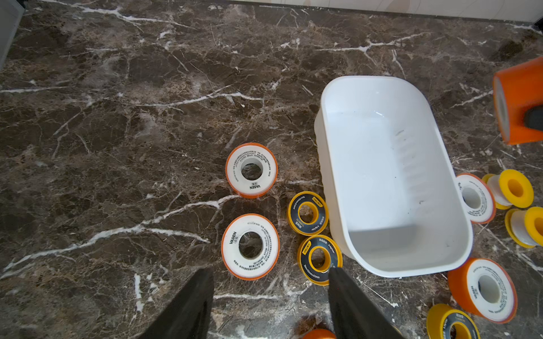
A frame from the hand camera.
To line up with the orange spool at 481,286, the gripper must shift right.
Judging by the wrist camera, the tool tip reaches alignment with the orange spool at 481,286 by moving down.
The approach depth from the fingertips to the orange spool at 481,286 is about 10.2 cm.
